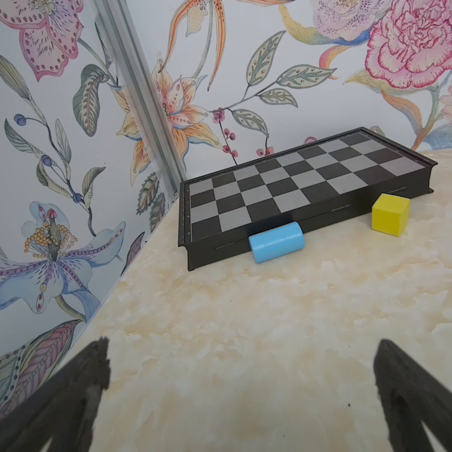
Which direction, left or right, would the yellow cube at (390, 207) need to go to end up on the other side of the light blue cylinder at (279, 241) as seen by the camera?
left
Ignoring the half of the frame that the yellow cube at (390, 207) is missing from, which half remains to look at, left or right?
right
